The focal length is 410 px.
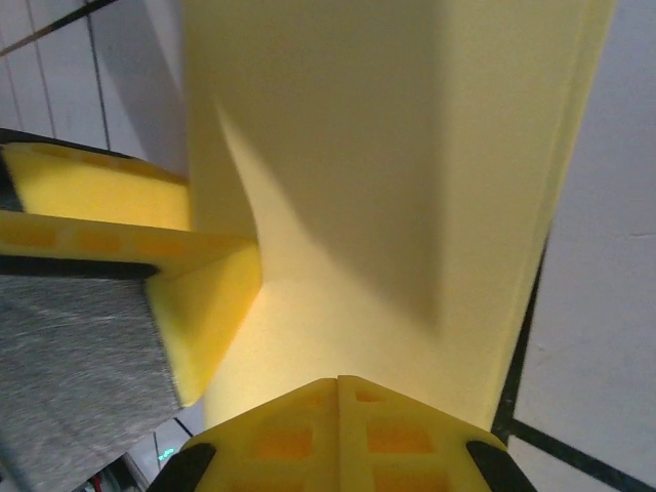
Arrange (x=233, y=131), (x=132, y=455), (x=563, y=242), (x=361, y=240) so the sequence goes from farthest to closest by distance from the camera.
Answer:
(x=132, y=455) > (x=233, y=131) > (x=361, y=240) > (x=563, y=242)

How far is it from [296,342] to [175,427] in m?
0.144

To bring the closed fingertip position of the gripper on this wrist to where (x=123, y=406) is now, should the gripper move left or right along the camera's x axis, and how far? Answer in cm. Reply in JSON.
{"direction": "left", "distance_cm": 4.4}

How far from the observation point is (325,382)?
0.086 m

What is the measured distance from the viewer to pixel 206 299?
0.282 ft

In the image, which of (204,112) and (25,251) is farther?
(204,112)

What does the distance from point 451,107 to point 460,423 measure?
5.5 centimetres

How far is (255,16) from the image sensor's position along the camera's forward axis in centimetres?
10.3

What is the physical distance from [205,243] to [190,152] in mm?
59

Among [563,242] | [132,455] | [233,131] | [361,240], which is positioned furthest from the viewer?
[132,455]

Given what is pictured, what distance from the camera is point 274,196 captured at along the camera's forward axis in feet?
0.371

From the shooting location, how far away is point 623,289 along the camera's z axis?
0.196 feet

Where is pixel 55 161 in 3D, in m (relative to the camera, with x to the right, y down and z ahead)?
(-0.077, -0.025, 0.114)

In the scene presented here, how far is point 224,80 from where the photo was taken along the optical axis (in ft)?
0.389

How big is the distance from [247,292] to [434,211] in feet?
0.188

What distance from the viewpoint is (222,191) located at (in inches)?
5.15

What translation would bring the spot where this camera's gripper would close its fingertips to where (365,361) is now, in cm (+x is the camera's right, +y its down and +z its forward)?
(0.7, -0.6, 0.9)

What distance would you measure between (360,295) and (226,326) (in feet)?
0.109

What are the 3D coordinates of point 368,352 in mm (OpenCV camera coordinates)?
(10, 25, 100)

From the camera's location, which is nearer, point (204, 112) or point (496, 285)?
point (496, 285)

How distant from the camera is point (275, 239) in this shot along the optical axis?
0.117m

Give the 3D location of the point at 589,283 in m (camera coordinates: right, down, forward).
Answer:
(0.041, 0.005, 0.063)

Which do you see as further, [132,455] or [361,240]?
[132,455]

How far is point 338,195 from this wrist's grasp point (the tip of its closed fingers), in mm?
48

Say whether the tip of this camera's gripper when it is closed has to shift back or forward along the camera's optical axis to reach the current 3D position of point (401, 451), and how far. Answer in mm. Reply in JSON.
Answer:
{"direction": "back", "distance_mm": 21}

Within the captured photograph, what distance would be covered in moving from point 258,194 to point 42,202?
6.3 cm

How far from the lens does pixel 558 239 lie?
0.212 feet
